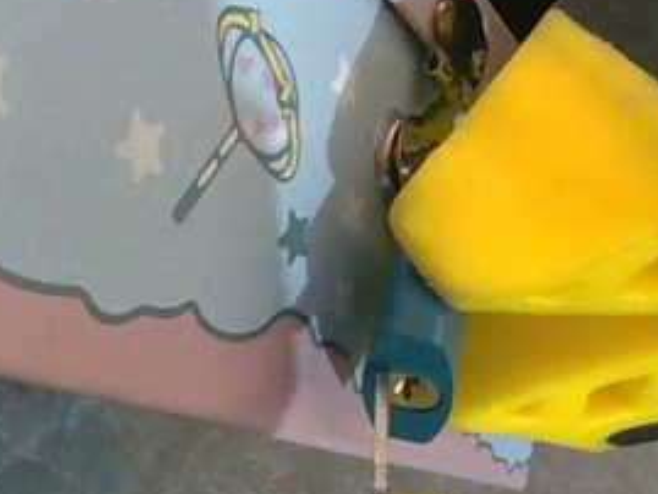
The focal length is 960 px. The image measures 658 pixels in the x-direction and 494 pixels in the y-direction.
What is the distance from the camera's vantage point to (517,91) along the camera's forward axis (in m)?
0.115

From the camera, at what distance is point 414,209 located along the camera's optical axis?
11.3 cm

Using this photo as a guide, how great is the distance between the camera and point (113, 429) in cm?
25.9

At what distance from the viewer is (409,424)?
4.71 inches

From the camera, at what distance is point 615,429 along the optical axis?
0.142 meters

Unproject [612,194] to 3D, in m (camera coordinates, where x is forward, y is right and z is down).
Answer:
(0.105, 0.031, -0.006)

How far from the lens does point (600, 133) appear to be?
0.109 m

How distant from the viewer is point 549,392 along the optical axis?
0.129 m

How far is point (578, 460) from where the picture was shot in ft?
1.452

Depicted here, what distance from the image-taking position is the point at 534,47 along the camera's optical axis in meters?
0.117

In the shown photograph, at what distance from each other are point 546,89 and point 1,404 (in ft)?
0.569

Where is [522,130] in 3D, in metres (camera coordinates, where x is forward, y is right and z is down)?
(0.112, 0.023, -0.014)

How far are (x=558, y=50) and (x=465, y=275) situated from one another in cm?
3.1

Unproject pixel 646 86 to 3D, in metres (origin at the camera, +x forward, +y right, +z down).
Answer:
(0.110, 0.037, -0.019)
